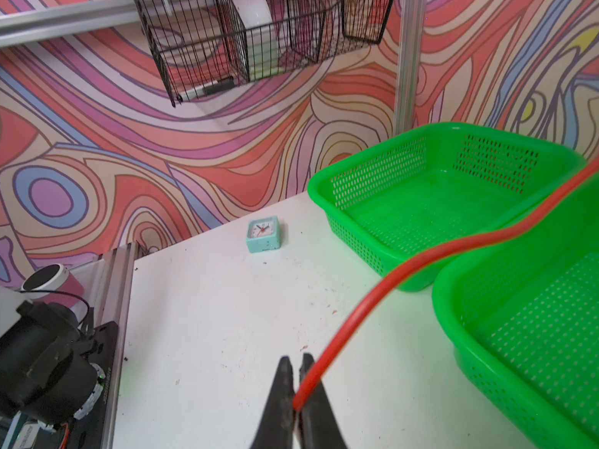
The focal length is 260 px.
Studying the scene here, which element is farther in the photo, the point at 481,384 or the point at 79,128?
the point at 79,128

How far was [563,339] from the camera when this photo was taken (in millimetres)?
293

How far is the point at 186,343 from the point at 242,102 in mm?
434

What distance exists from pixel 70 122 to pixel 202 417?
488 mm

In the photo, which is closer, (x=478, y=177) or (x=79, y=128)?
(x=79, y=128)

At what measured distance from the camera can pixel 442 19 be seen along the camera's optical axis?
0.54m

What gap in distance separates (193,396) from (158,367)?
7.1 centimetres

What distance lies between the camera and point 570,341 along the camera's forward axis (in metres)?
0.29

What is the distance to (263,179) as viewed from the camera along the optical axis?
63.3 cm

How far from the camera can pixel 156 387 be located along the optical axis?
1.062 feet

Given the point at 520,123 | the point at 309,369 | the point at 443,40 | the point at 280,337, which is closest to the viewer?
the point at 309,369

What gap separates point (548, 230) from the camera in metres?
0.33

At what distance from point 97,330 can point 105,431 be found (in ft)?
0.50

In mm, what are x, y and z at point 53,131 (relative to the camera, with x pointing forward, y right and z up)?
(427, -423, 150)

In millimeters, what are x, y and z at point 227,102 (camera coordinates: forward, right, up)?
(522, -149, 235)

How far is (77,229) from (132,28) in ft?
1.23

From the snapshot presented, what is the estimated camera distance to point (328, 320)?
35.7 centimetres

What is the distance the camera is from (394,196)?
0.54 m

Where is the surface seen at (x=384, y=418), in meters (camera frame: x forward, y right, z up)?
(0.267, 0.086, -0.185)

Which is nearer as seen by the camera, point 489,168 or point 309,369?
point 309,369

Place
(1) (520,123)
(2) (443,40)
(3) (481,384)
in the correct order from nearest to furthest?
(3) (481,384) < (1) (520,123) < (2) (443,40)

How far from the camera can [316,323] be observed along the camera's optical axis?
14.05 inches

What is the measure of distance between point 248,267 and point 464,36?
1.968 ft
